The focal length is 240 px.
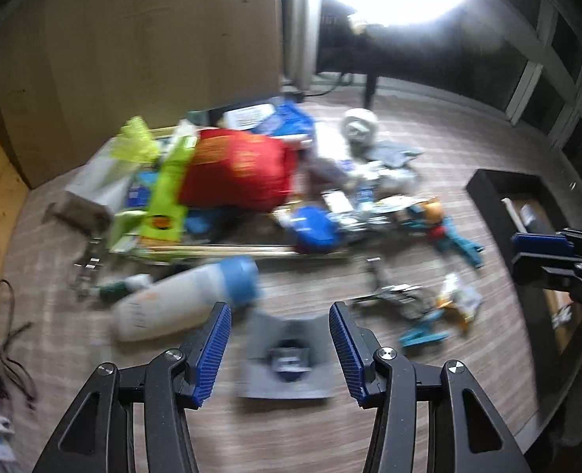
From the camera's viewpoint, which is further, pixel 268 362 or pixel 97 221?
pixel 97 221

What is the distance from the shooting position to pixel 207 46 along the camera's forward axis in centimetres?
25.2

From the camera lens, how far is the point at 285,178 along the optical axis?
0.241 m

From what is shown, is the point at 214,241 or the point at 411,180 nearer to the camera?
the point at 214,241

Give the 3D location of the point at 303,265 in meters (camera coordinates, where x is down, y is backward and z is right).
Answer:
(0.027, -0.228, 0.012)

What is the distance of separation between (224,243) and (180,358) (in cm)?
17.4

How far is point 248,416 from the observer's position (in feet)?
0.501

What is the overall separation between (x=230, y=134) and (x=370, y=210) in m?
0.164

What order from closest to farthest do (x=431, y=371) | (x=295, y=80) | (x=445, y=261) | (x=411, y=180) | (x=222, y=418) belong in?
(x=431, y=371)
(x=222, y=418)
(x=445, y=261)
(x=411, y=180)
(x=295, y=80)

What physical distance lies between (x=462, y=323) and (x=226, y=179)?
0.928 feet

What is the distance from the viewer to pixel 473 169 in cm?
34.1

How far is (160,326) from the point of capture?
170 millimetres

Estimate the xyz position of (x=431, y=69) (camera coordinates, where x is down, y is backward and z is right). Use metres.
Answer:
(-0.454, -0.456, 0.384)

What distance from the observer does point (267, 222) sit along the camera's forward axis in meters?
0.249

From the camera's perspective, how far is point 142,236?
0.210 meters

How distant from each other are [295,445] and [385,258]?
0.644 ft

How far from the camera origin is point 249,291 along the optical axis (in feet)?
0.620

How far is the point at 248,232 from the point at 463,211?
11.69 inches

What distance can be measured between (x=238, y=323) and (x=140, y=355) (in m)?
0.101

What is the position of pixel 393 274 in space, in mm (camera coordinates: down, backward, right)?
(38, -227, 104)

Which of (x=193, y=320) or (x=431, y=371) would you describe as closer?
(x=431, y=371)

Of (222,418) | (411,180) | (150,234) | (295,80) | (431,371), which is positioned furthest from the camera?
(295,80)

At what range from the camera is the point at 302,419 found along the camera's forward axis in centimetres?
15.4
